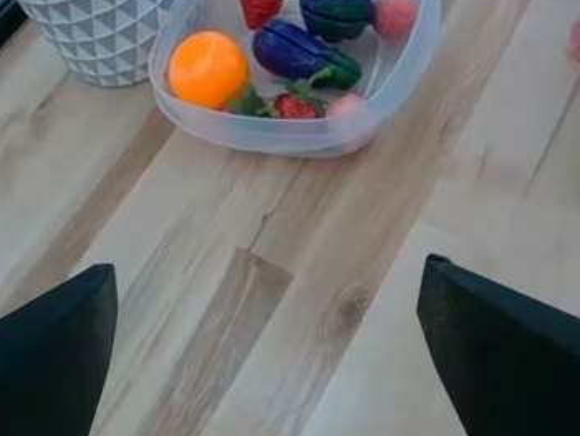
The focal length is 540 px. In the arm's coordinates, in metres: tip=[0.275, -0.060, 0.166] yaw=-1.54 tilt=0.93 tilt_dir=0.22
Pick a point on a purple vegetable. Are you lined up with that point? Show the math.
Purple vegetable: at (295, 52)
Where the gripper would land if it went straight down: (329, 425)
Error right in the image ≈ 0.006 m (as if seen from straight overhead; perspective puts the point's pixel left of the landing spot)
Error up in the image ≈ 0.213 m
Image right, in the arm's axes = (cos(yaw), sin(yaw)) = (cos(-1.54), sin(-1.54)) = (0.031, -1.000)
Image up, in the arm's axes = (-sin(yaw), cos(yaw)) = (1.000, 0.031)
Move = error right · image right + error up · image up = 0.006 · (0.031, -1.000) + 0.213 · (1.000, 0.031) = (0.213, 0.001) m
Goal = tip + move = (0.275, -0.060) + (0.213, 0.001) = (0.488, -0.059) m
Length of the move = √(0.213² + 0.001²) = 0.213 m
Lined up (within 0.02 m)? 0.213 ≥ 0.02, so no
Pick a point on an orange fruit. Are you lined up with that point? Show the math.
Orange fruit: at (209, 67)
Where the gripper would land if it went straight down: (329, 425)
Error right in the image ≈ -0.048 m
Error up in the image ≈ 0.203 m
Image right, in the arm's axes = (cos(yaw), sin(yaw)) = (cos(-1.54), sin(-1.54)) = (0.031, -1.000)
Image up, in the arm's axes = (-sin(yaw), cos(yaw)) = (1.000, 0.031)
Move = error right · image right + error up · image up = -0.048 · (0.031, -1.000) + 0.203 · (1.000, 0.031) = (0.202, 0.054) m
Goal = tip + move = (0.275, -0.060) + (0.202, 0.054) = (0.477, -0.006) m
Length of the move = √(0.202² + 0.054²) = 0.209 m
Lined up (within 0.02 m)? 0.209 ≥ 0.02, so no
